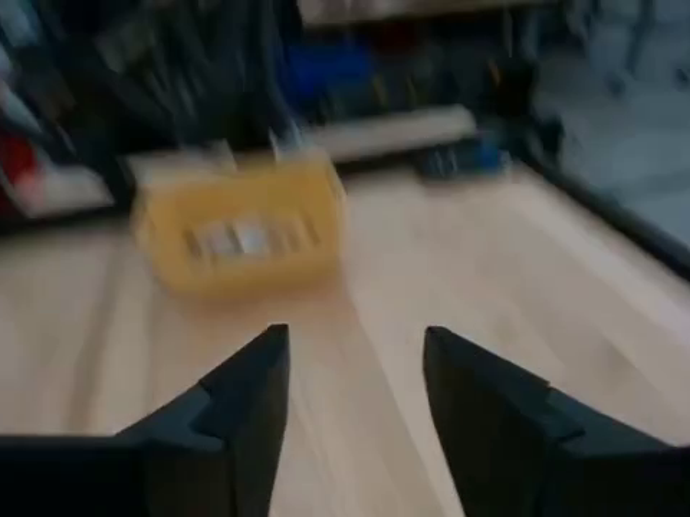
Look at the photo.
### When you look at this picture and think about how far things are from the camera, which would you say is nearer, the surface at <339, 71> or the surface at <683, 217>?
The surface at <683, 217>

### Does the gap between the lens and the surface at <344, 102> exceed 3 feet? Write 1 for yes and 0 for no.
1

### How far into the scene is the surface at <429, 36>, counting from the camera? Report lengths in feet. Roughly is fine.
10 feet

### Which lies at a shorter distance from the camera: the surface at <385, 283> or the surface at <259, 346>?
The surface at <259, 346>

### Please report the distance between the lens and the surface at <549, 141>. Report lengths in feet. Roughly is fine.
2 feet

